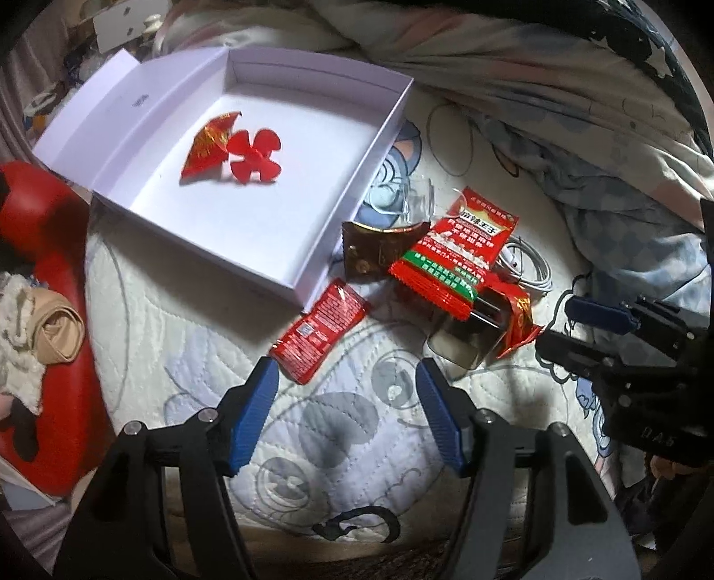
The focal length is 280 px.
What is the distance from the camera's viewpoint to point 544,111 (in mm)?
186

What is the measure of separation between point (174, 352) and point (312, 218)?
0.149 metres

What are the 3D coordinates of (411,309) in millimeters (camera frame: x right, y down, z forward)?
(47, 15, 202)

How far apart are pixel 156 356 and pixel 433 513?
9.89 inches

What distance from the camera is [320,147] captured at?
0.752ft

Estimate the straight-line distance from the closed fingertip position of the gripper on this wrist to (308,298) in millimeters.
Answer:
72

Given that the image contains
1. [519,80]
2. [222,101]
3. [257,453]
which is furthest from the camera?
[222,101]

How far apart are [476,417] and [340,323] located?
13.0cm

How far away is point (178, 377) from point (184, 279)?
0.251 feet

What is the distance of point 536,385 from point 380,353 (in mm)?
150

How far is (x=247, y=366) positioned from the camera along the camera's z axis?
0.179m

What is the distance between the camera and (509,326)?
0.180m

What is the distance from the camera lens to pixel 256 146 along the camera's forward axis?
195mm

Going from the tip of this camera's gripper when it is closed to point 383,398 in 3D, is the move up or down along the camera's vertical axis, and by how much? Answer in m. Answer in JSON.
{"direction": "down", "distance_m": 0.042}

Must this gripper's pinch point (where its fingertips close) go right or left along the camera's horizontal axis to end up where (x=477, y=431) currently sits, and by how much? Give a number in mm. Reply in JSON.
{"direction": "right", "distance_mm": 38}

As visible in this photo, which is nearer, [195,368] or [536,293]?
[195,368]

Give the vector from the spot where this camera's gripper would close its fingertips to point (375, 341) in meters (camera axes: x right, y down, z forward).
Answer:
(0.019, 0.003, 0.064)

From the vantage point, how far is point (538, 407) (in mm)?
186

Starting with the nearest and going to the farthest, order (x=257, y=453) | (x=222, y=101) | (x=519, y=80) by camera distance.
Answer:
(x=257, y=453) < (x=519, y=80) < (x=222, y=101)

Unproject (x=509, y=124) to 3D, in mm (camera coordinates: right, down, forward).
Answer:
(185, -190, 236)

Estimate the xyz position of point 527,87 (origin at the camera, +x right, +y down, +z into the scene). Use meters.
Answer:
(0.186, -0.210, 0.183)

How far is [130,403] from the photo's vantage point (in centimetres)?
15.1

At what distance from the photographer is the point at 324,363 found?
7.38 inches

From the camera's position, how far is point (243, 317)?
0.188 m

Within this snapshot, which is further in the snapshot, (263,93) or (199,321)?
(263,93)

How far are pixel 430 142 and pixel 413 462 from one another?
28.8 cm

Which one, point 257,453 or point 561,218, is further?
point 561,218
